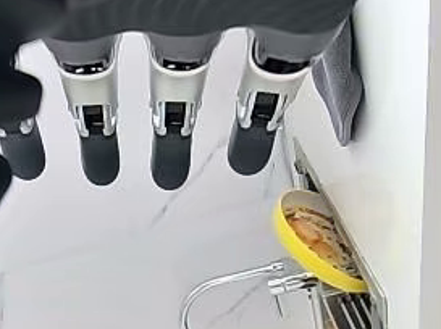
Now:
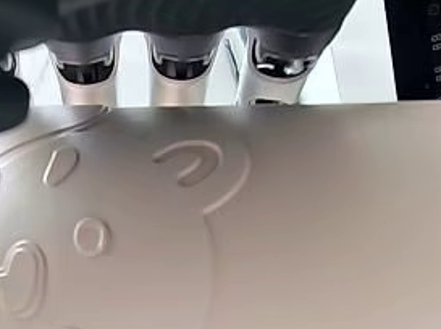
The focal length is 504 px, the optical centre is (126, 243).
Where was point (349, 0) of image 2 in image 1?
on the gripper
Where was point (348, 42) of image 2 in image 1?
out of view
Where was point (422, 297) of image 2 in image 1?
out of view
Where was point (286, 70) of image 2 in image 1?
on the gripper
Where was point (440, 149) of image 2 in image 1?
out of view
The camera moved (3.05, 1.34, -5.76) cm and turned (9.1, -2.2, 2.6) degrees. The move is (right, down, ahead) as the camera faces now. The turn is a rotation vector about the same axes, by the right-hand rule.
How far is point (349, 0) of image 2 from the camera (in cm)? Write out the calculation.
Same point in image 1: it moves with the camera, so can't triangulate
Depth ≈ 8.4 cm
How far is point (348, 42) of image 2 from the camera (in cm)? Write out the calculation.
Same point in image 1: out of view, so can't triangulate
Depth ≈ 34.6 cm
